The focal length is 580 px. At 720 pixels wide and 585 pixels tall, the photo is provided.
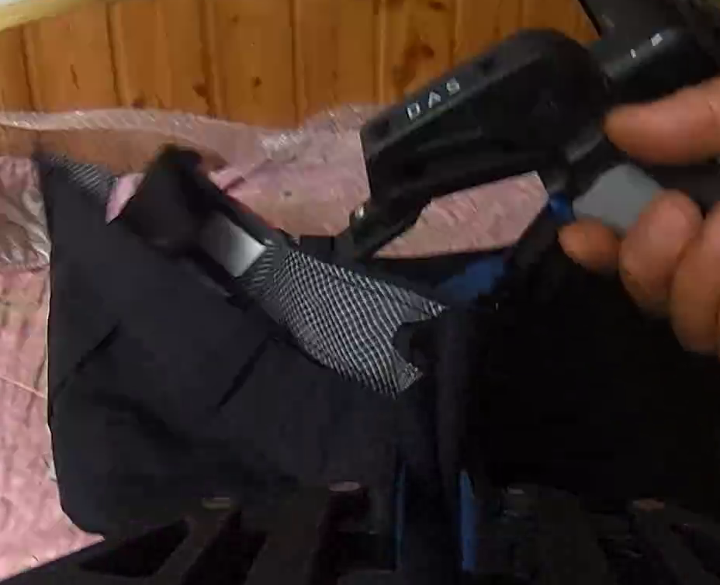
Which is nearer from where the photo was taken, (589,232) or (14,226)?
(589,232)

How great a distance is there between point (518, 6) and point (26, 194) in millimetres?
538

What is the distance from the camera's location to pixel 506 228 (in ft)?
1.59

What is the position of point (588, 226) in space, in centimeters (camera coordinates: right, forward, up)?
(7.9, 19.1, 2.4)

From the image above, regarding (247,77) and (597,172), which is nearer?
(597,172)

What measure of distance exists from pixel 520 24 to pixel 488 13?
4.5 cm

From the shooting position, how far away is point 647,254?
0.16 metres

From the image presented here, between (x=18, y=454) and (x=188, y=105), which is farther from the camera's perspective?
(x=188, y=105)

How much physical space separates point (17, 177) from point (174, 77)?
173 mm

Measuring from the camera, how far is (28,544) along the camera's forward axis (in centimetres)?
23.6

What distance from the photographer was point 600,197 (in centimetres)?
19.0

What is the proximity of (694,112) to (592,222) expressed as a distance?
0.185 feet

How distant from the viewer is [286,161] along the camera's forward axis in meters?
0.56

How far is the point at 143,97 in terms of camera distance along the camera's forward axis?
0.50 m

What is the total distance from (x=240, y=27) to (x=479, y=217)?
28.8cm

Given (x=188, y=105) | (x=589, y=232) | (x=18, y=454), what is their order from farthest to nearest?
(x=188, y=105)
(x=18, y=454)
(x=589, y=232)

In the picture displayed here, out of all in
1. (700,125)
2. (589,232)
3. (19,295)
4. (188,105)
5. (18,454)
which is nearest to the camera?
(700,125)

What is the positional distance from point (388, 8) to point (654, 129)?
0.46 m

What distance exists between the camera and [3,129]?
457mm

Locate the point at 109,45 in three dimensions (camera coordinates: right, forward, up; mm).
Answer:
(-235, 464, 227)

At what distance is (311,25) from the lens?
0.52 m

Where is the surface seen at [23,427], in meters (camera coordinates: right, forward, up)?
(-0.210, 0.307, -0.078)

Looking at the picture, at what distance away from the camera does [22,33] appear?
0.42 metres
